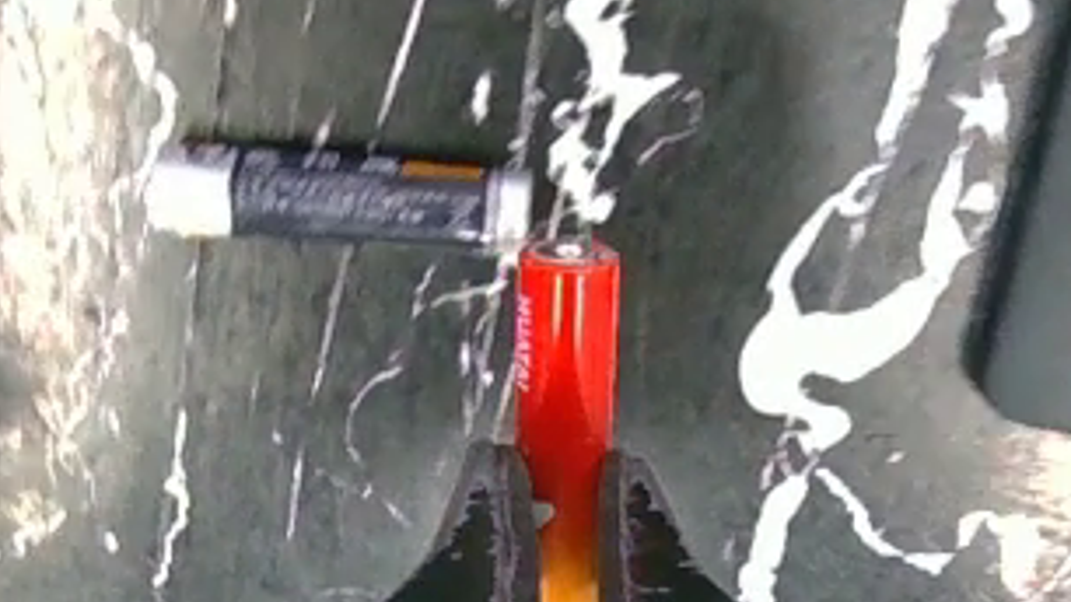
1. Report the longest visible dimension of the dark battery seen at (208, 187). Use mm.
Judging from the image, the dark battery seen at (208, 187) is about 43 mm long.
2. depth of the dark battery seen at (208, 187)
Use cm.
The dark battery seen at (208, 187) is at a depth of 15.4 cm.
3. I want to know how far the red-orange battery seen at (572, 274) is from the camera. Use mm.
Relative to the camera, the red-orange battery seen at (572, 274) sits at a depth of 136 mm.
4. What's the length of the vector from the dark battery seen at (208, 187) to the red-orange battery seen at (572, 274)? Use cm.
The dark battery seen at (208, 187) and the red-orange battery seen at (572, 274) are 4.7 cm apart.
